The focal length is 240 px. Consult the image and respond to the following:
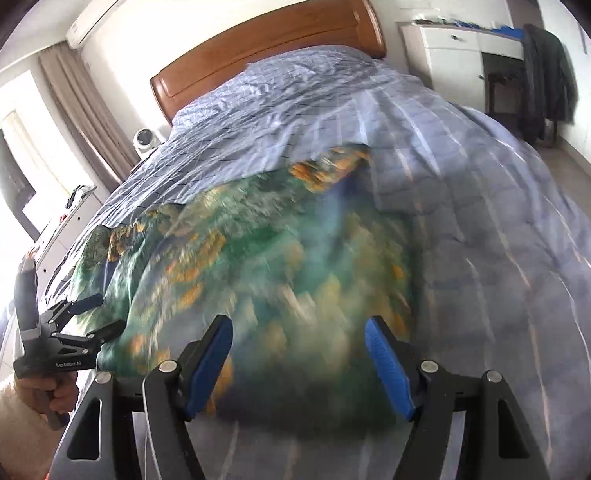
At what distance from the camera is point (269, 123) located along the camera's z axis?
2.082 feet

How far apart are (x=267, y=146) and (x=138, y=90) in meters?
2.159

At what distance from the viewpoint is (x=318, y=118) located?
0.512 metres

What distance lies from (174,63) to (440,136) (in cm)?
206.2

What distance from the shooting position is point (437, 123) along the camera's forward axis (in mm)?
304

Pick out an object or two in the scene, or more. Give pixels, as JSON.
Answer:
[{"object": "garment", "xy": [263, 265]}]

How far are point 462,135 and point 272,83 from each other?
1232 mm

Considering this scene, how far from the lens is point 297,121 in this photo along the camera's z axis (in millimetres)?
543

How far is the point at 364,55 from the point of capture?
3.759 ft

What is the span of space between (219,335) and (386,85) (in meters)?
0.782

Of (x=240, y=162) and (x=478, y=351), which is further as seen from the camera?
(x=240, y=162)

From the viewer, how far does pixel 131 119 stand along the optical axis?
1803mm

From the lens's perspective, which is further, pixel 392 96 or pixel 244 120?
pixel 244 120

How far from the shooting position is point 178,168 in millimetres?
634

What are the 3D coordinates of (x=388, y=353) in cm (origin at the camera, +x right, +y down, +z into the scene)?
(3.5, 4.2, 7.8)

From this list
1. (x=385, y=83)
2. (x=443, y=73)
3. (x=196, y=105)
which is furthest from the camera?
(x=196, y=105)

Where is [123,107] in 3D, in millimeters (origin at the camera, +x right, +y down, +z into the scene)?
(-1733, -1371, 1687)

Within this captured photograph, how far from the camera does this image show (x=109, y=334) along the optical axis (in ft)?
0.536
